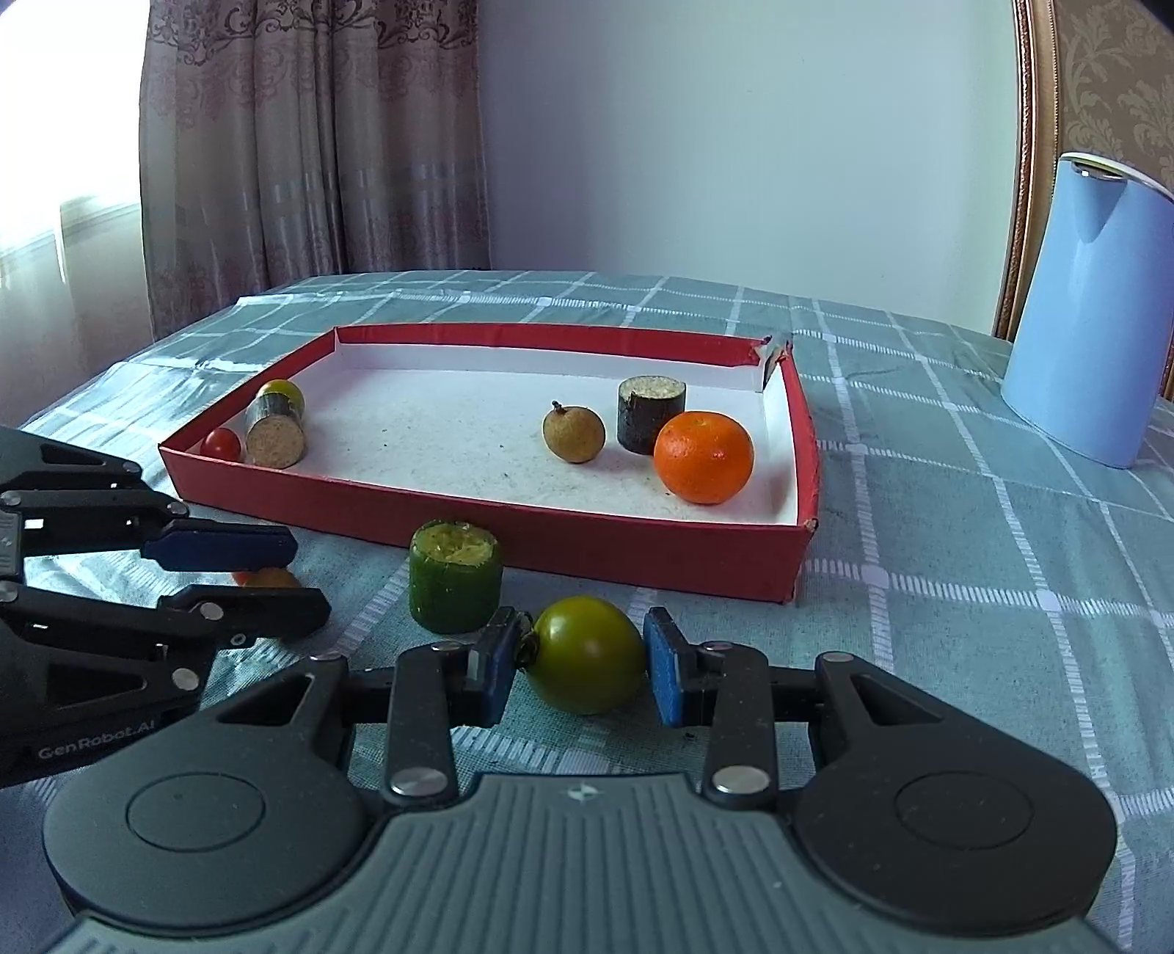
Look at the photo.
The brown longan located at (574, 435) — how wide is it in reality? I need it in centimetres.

3.1

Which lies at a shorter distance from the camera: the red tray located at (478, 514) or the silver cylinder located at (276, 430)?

red tray

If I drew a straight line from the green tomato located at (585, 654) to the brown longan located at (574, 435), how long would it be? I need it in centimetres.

14.6

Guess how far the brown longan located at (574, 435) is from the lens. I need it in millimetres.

256

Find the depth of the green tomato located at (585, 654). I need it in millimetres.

124

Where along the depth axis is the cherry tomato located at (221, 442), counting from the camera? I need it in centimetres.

25.6

